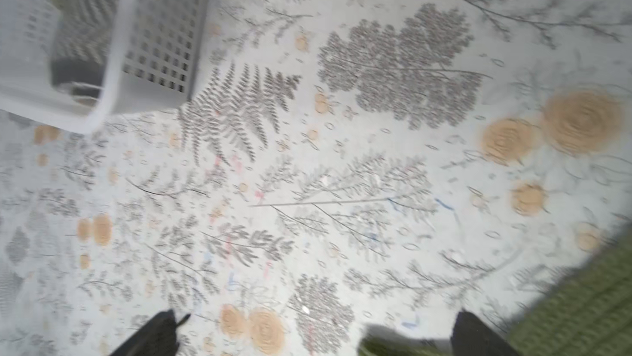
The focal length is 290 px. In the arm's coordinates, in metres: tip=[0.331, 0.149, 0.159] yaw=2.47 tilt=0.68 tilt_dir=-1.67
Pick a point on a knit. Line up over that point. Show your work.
Knit: pixel (625, 336)
Where the gripper would land: (389, 249)
Gap right in the image ≈ 0.128 m
Gap up in the image ≈ -0.031 m
Image right, in the arm's axes = (cos(yaw), sin(yaw)) = (cos(2.47), sin(2.47)) = (-0.783, 0.622)
Image up, in the arm's axes = (-sin(yaw), cos(yaw)) = (-0.622, -0.783)
Move = gap right × image right + gap up × image up = 0.128 × (-0.783, 0.622) + (-0.031) × (-0.622, -0.783) = (-0.081, 0.104) m
New position = tip + move = (0.331, 0.149) + (-0.081, 0.104) = (0.250, 0.253) m
Distance to move = √((-0.081)² + 0.104²) = 0.132 m
Lined up to begin with (within 0.02 m)? 0.132 ≥ 0.02, so no
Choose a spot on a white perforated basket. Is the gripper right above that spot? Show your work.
White perforated basket: pixel (138, 83)
Where the gripper would land: (389, 249)
Gap right in the image ≈ -0.189 m
Gap up in the image ≈ 0.125 m
Image right, in the arm's axes = (cos(yaw), sin(yaw)) = (cos(2.47), sin(2.47)) = (-0.783, 0.622)
Image up, in the arm's axes = (-sin(yaw), cos(yaw)) = (-0.622, -0.783)
Move = gap right × image right + gap up × image up = -0.189 × (-0.783, 0.622) + 0.125 × (-0.622, -0.783) = (0.070, -0.215) m
New position = tip + move = (0.331, 0.149) + (0.070, -0.215) = (0.401, -0.066) m
Distance to move = √(0.070² + (-0.215)²) = 0.226 m
Lined up (within 0.02 m)? 0.226 ≥ 0.02, so no
